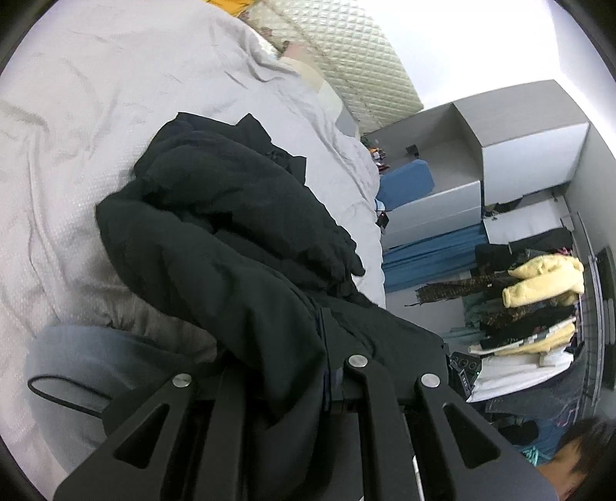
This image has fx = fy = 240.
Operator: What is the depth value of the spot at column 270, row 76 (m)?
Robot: about 0.616 metres
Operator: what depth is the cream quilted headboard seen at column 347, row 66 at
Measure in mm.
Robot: about 953 millimetres
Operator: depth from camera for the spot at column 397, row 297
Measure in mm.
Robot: about 2150 millimetres
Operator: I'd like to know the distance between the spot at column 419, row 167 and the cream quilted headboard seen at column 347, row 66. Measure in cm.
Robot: about 69.7 centimetres
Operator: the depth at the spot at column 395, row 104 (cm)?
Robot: about 116.5 centimetres
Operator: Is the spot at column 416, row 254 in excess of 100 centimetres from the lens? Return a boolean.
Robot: true
